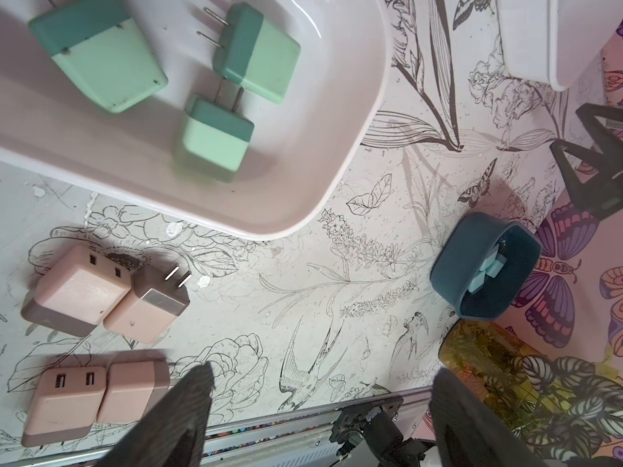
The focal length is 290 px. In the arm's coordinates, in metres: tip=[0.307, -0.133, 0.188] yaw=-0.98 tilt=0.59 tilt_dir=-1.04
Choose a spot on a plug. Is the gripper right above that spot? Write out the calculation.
Plug: pixel (155, 303)
Going straight down, the gripper lands at: (223, 231)
Offset right in the picture ~ -0.048 m
Offset up in the picture ~ -0.063 m
Picture right, in the arm's axes = (cos(yaw), sin(yaw)) = (cos(-0.98), sin(-0.98)) = (0.557, -0.830)
Picture up, in the arm's axes = (-sin(yaw), cos(yaw)) = (0.830, 0.557)
Move = offset right * picture right + offset up * picture up = -0.048 * (0.557, -0.830) + (-0.063) * (0.830, 0.557) = (-0.079, 0.005) m
Target = tip + move = (0.307, -0.133) + (-0.079, 0.005) = (0.228, -0.128) m
Length of the move = sqrt((-0.079)**2 + 0.005**2) = 0.079 m
Lined up (within 0.02 m)? 0.079 >= 0.02, so no
